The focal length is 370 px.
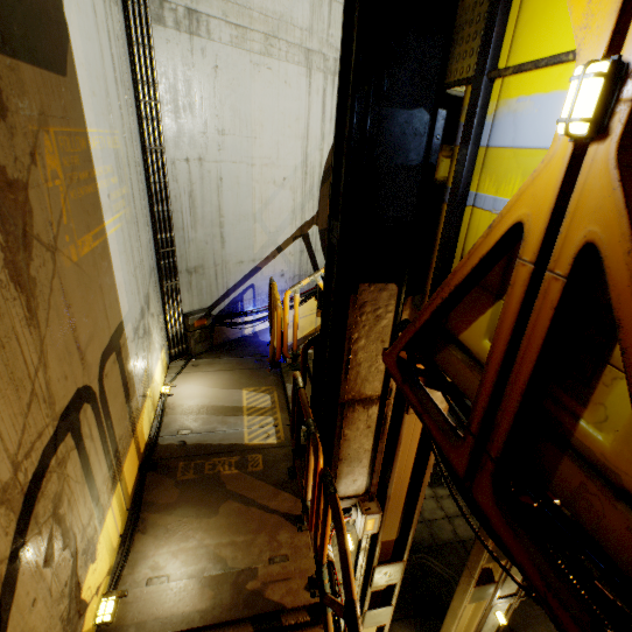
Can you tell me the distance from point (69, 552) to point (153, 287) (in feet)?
12.4

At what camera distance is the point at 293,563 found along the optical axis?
3.55m

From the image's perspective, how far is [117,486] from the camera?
3.75 metres

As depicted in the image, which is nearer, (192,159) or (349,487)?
(349,487)

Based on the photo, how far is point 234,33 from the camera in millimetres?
5838

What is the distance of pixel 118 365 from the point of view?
13.0 ft

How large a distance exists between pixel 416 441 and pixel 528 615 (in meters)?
8.21

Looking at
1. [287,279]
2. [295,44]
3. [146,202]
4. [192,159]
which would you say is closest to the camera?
[146,202]

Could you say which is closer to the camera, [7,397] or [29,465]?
[7,397]

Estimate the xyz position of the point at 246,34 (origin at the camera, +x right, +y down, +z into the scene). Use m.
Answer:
(-1.04, -4.29, 5.97)

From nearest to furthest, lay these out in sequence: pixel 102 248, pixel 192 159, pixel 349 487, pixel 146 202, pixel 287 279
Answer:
pixel 102 248 → pixel 349 487 → pixel 146 202 → pixel 192 159 → pixel 287 279

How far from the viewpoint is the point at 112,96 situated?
422cm

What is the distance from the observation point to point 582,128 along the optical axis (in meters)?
1.09

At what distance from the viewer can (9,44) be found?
91.7 inches

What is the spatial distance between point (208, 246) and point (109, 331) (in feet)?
10.5

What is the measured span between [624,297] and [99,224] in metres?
3.98

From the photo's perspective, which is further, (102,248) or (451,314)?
(102,248)

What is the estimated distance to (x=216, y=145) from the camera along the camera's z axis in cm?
617

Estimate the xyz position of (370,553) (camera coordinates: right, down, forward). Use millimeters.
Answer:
(723, 3136, 4755)

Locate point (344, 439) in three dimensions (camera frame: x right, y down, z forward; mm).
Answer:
(302, 1273, 3780)

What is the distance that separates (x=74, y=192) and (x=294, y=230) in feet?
16.9

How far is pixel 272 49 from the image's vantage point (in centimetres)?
635

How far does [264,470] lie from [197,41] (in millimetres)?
5931
